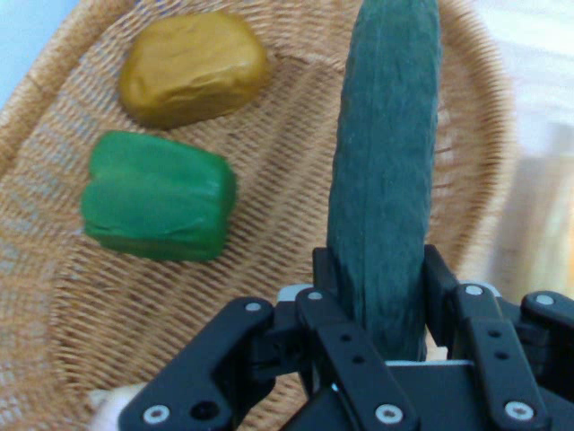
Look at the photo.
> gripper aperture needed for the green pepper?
0.080 m
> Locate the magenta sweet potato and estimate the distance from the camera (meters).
not in frame
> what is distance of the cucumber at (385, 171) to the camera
0.170 m
